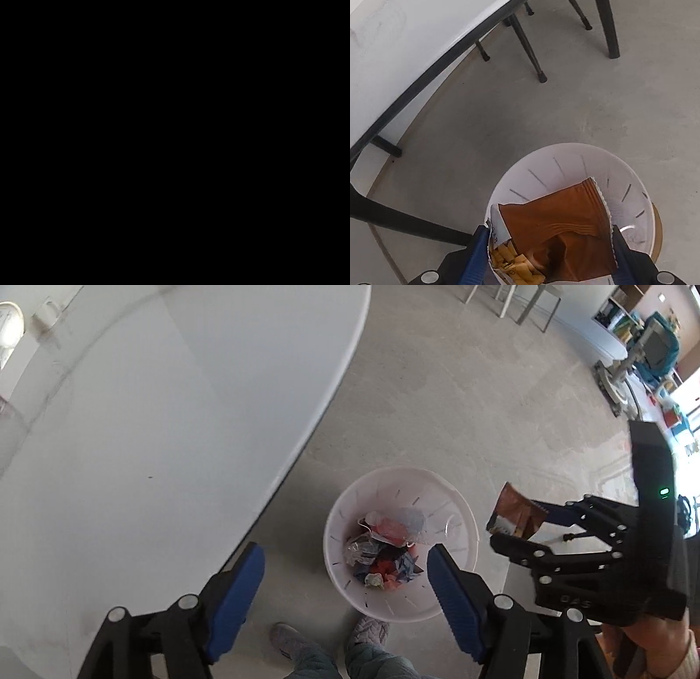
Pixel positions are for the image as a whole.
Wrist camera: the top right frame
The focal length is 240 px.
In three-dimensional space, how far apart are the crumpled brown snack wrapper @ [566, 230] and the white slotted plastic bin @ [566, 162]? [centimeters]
29.5cm

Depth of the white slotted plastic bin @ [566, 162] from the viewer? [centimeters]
38.7cm

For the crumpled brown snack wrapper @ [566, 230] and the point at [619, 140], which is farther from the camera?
the point at [619, 140]

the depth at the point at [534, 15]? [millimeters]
1373mm

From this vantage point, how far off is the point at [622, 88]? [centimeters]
95.0cm

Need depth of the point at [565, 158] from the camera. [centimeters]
37.9cm

